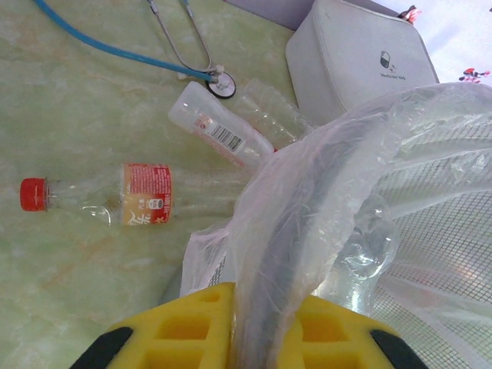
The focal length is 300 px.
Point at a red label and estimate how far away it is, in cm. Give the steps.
Position in the image: (147, 190)
Edge pixels: (147, 164), (147, 224)
Apparent size = 224 − 164 = 60 px
Real size ≈ 5.9 cm
Distance from the camera = focal length × real size ÷ apparent size = 300 × 5.9 ÷ 60 = 29.5 cm
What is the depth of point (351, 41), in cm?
46.0
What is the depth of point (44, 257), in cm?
28.4
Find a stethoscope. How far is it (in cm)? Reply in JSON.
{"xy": [219, 82], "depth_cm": 43.0}
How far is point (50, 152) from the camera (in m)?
0.316
